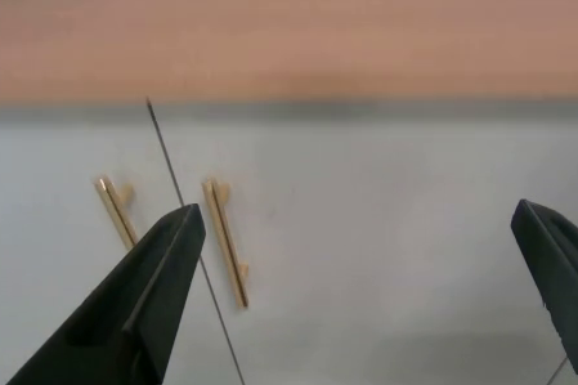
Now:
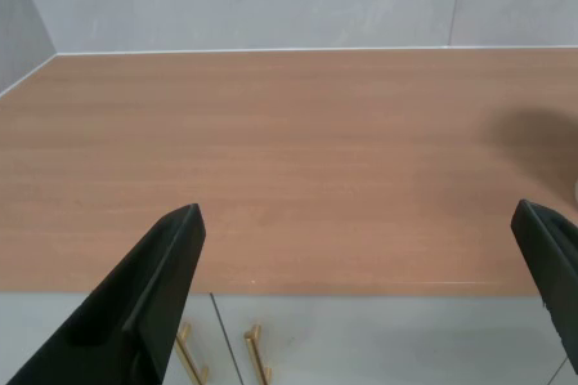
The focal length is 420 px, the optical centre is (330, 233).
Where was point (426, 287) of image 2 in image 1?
[477, 66]
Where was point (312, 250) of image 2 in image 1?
[302, 36]
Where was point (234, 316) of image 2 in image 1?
[185, 132]
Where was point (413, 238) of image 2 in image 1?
[451, 29]
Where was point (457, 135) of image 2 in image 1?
out of view
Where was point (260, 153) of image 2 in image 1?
out of view
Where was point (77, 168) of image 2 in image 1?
out of view
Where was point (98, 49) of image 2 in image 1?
out of view
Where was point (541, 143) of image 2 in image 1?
out of view
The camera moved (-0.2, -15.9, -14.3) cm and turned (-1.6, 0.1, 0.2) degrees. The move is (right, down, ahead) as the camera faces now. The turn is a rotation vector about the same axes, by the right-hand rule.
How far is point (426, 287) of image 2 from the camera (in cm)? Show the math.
Match in image 1: (477, 66)
Lens distortion: small
Corrected for the turn = (477, 66) rotated by (1.6, -0.1, -0.2) degrees = (477, 52)
Shift in y = 52 − 287 = -235 px
Pixels from centre = 52 − 233 = -181 px
Depth = (focal length × move down − pixels from centre × move ahead) ÷ shift = (420 × (-15.9) − (-181) × (-14.3)) ÷ (-235) = (-6678 − 2588.3) ÷ (-235) = -9266.3 ÷ (-235) = 39.4 cm
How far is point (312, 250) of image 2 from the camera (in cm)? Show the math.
Match in image 1: (302, 36)
Lens distortion: small
Corrected for the turn = (302, 36) rotated by (1.6, -0.1, -0.2) degrees = (300, 22)
Shift in y = 22 − 250 = -228 px
Pixels from centre = 22 − 233 = -211 px
Depth = (focal length × move down − pixels from centre × move ahead) ÷ shift = (420 × (-15.9) − (-211) × (-14.3)) ÷ (-228) = (-6678 − 3017.3) ÷ (-228) = -9695.3 ÷ (-228) = 42.5 cm
